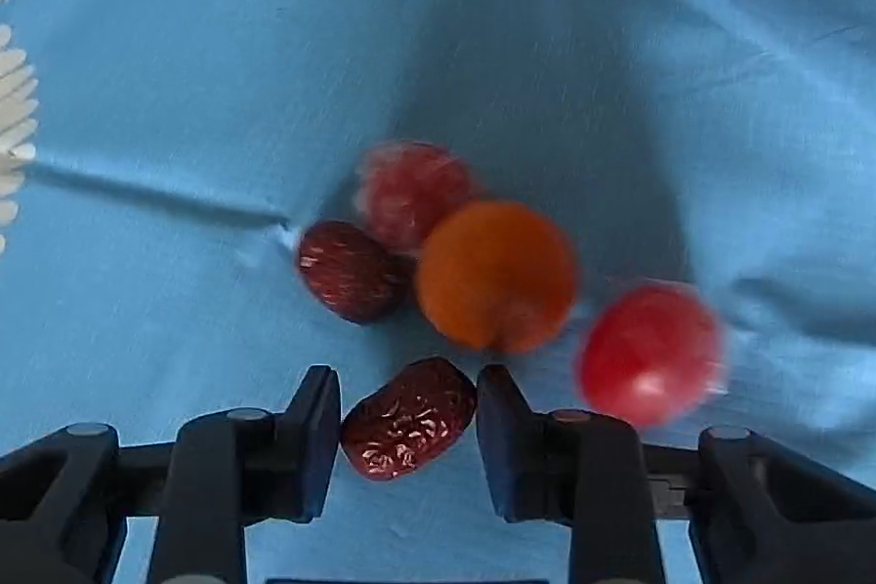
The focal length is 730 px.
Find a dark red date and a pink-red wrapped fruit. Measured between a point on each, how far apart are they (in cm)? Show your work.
Dark red date: pixel (346, 272), depth ~ 17.4 cm
Pink-red wrapped fruit: pixel (411, 193), depth ~ 17.3 cm
Offset in the image plane ~ 2.5 cm
Depth offset = 17.4 - 17.3 = 0.1 cm
Distance = sqrt(offset in the image plane**2 + depth offset**2) = sqrt(2.5**2 + 0.1**2) = 2.5 cm
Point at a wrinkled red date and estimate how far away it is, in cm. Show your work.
Location: (406, 417)
Edges: (351, 466), (467, 377)
Apparent span = sqrt((467 - 351)**2 + (466 - 377)**2) = 146 px
Physical span ~ 3.0 cm
Distance = focal length * physical span / apparent span = 730 * 3.0 / 146 = 15.0 cm
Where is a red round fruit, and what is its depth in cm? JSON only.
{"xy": [648, 352], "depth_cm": 13.4}
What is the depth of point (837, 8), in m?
0.186
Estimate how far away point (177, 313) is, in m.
0.193
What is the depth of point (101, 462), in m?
0.085
